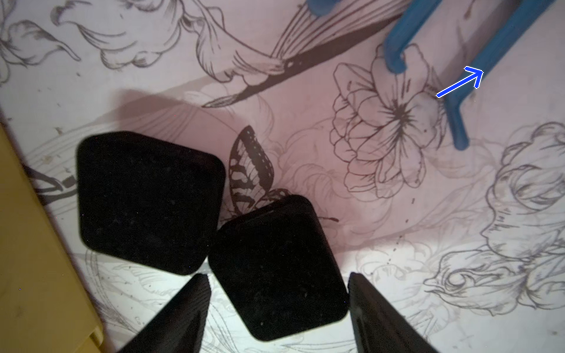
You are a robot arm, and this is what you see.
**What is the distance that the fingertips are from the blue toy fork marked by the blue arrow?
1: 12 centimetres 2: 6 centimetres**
1

